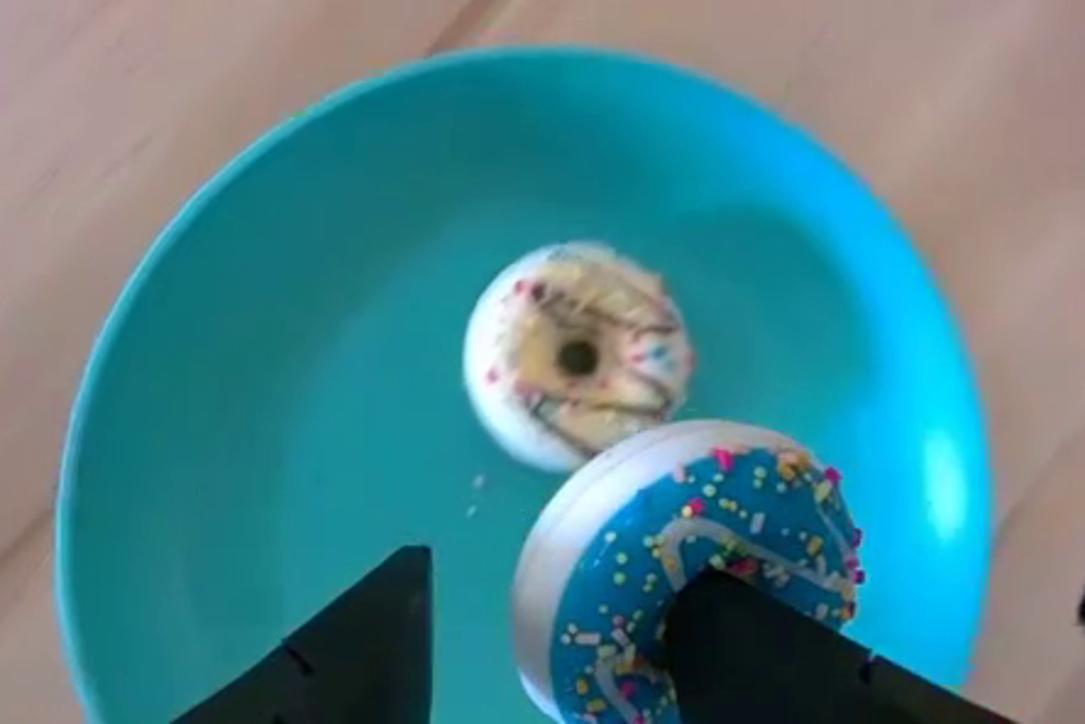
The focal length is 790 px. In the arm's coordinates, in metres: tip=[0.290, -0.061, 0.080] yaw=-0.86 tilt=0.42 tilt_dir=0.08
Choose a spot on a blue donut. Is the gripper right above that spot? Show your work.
Blue donut: at (624, 568)
Spot straight below the gripper: (561, 584)
Offset right in the picture ≈ 0.000 m
Offset up in the picture ≈ 0.005 m
Picture right, in the arm's axes = (cos(yaw), sin(yaw)) = (cos(-0.86), sin(-0.86)) = (0.652, -0.758)
Picture up, in the arm's axes = (-sin(yaw), cos(yaw)) = (0.758, 0.652)
Move = offset right * picture right + offset up * picture up = 0.000 * (0.652, -0.758) + 0.005 * (0.758, 0.652) = (0.004, 0.003) m
Goal = tip + move = (0.290, -0.061) + (0.004, 0.003) = (0.294, -0.058) m
Length of the move = sqrt(0.004^2 + 0.003^2) = 0.005 m
Lined up (within 0.02 m)? 0.005 < 0.02, so yes
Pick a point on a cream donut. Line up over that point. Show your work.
Cream donut: at (582, 353)
Spot straight below the gripper: (561, 584)
Offset right in the picture ≈ 0.023 m
Offset up in the picture ≈ 0.038 m
Picture right, in the arm's axes = (cos(yaw), sin(yaw)) = (cos(-0.86), sin(-0.86)) = (0.652, -0.758)
Picture up, in the arm's axes = (-sin(yaw), cos(yaw)) = (0.758, 0.652)
Move = offset right * picture right + offset up * picture up = 0.023 * (0.652, -0.758) + 0.038 * (0.758, 0.652) = (0.044, 0.007) m
Goal = tip + move = (0.290, -0.061) + (0.044, 0.007) = (0.334, -0.054) m
Length of the move = sqrt(0.044^2 + 0.007^2) = 0.045 m
Lined up before moving (within 0.02 m)? 0.045 >= 0.02, so no
